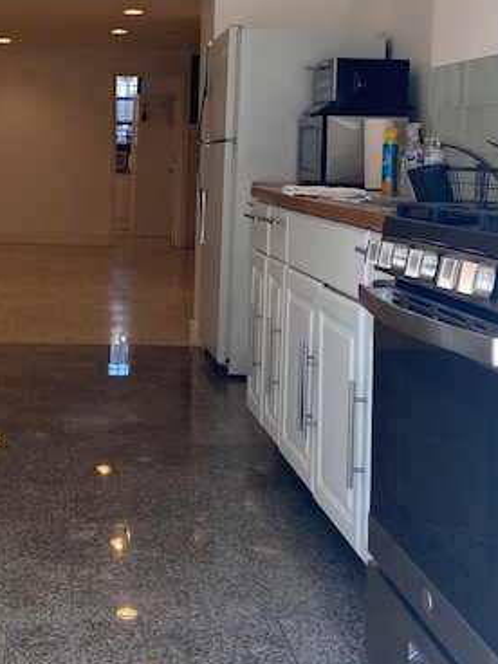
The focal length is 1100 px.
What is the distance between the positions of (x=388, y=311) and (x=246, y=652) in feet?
2.53

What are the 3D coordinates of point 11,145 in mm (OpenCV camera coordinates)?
(-2726, -2137, 12378)

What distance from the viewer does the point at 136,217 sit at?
13946mm

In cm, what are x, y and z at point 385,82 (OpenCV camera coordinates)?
(59, -108, 473)

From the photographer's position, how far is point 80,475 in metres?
3.51

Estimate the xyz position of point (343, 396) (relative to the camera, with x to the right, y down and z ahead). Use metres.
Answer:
(0.22, 0.15, 2.72)

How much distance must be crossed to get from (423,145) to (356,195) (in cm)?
44

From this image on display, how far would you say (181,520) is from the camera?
3.15m

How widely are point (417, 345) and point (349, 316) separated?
71 centimetres

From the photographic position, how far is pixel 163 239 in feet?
45.6

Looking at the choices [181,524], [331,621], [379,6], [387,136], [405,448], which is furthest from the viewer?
[379,6]

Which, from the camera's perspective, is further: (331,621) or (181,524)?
(181,524)

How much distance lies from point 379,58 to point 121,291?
3888 millimetres

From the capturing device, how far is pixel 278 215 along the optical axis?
3706 mm

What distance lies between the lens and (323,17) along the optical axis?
584 centimetres

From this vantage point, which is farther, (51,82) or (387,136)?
(51,82)

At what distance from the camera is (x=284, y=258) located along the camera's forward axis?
358 cm

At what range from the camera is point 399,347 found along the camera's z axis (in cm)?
211

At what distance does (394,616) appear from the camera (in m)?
2.12

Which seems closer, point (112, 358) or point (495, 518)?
point (495, 518)

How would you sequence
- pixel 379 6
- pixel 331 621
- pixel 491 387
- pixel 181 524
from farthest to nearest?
pixel 379 6 > pixel 181 524 > pixel 331 621 > pixel 491 387

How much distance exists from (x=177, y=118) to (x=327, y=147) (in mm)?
8862

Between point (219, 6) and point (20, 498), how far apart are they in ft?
11.1
